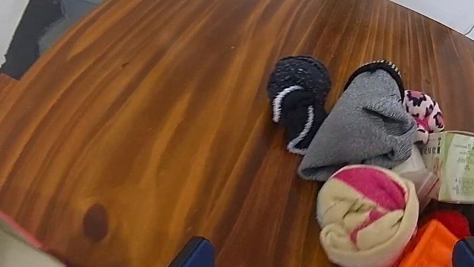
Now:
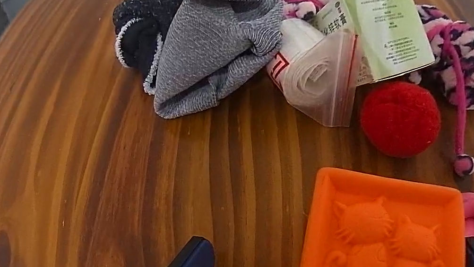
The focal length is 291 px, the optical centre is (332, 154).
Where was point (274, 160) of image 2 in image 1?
hidden
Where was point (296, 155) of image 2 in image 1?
hidden
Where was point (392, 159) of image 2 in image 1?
hidden
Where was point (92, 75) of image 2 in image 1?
[230, 104]
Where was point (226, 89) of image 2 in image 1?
hidden
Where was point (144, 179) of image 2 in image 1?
[281, 220]
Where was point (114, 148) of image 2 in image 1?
[254, 184]
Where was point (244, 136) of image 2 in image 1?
hidden
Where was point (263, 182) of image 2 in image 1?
hidden
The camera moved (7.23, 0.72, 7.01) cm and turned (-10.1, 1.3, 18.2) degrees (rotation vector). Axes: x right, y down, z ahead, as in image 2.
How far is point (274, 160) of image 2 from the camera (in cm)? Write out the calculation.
Same point in image 1: hidden, so can't triangulate
Depth by eye ≈ 15.1 cm
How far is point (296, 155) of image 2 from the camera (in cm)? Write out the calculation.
Same point in image 1: hidden, so can't triangulate
Depth by eye ≈ 15.4 cm
